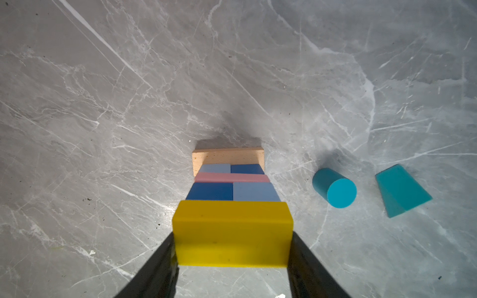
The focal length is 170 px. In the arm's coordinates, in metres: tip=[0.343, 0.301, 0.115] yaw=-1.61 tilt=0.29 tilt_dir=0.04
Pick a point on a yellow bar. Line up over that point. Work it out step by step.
Yellow bar: pixel (226, 233)
Spot straight below the gripper: (231, 240)
Gap right in the picture ≈ -0.002 m
Gap up in the picture ≈ 0.011 m
Picture right, in the arm's axes = (cos(yaw), sin(yaw)) = (cos(-1.61), sin(-1.61)) = (-0.039, -0.999)
Picture up, in the arm's axes = (-sin(yaw), cos(yaw)) = (0.999, -0.039)
Move = gap right × picture right + gap up × picture up = -0.002 × (-0.039, -0.999) + 0.011 × (0.999, -0.039) = (0.011, 0.002) m
Target = tip + move = (0.343, 0.301) + (0.011, 0.002) = (0.354, 0.303) m
Length of the move = √(0.011² + 0.002²) = 0.011 m
Lined up to begin with (within 0.02 m)? 0.011 < 0.02, so yes
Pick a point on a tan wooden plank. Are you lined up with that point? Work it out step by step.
Tan wooden plank: pixel (250, 155)
Spot straight below the gripper: (231, 240)
Gap right in the picture ≈ 0.018 m
Gap up in the picture ≈ 0.026 m
Picture right, in the arm's axes = (cos(yaw), sin(yaw)) = (cos(-1.61), sin(-1.61)) = (-0.039, -0.999)
Picture up, in the arm's axes = (-sin(yaw), cos(yaw)) = (0.999, -0.039)
Move = gap right × picture right + gap up × picture up = 0.018 × (-0.039, -0.999) + 0.026 × (0.999, -0.039) = (0.025, -0.019) m
Target = tip + move = (0.343, 0.301) + (0.025, -0.019) = (0.368, 0.282) m
Length of the move = √(0.025² + (-0.019)²) = 0.031 m
Lined up (within 0.02 m)? 0.031 ≥ 0.02, so no
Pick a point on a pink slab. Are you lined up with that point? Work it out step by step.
Pink slab: pixel (204, 177)
Spot straight below the gripper: (231, 240)
Gap right in the picture ≈ -0.023 m
Gap up in the picture ≈ 0.019 m
Picture right, in the arm's axes = (cos(yaw), sin(yaw)) = (cos(-1.61), sin(-1.61)) = (-0.039, -0.999)
Picture up, in the arm's axes = (-sin(yaw), cos(yaw)) = (0.999, -0.039)
Move = gap right × picture right + gap up × picture up = -0.023 × (-0.039, -0.999) + 0.019 × (0.999, -0.039) = (0.020, 0.022) m
Target = tip + move = (0.343, 0.301) + (0.020, 0.022) = (0.363, 0.323) m
Length of the move = √(0.020² + 0.022²) = 0.030 m
Lined up (within 0.02 m)? 0.030 ≥ 0.02, so no
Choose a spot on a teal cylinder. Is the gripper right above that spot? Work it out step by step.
Teal cylinder: pixel (335, 187)
Spot straight below the gripper: (231, 240)
Gap right in the picture ≈ 0.101 m
Gap up in the picture ≈ -0.002 m
Picture right, in the arm's axes = (cos(yaw), sin(yaw)) = (cos(-1.61), sin(-1.61)) = (-0.039, -0.999)
Picture up, in the arm's axes = (-sin(yaw), cos(yaw)) = (0.999, -0.039)
Move = gap right × picture right + gap up × picture up = 0.101 × (-0.039, -0.999) + (-0.002) × (0.999, -0.039) = (-0.006, -0.101) m
Target = tip + move = (0.343, 0.301) + (-0.006, -0.101) = (0.337, 0.200) m
Length of the move = √((-0.006)² + (-0.101)²) = 0.101 m
Lined up (within 0.02 m)? 0.101 ≥ 0.02, so no
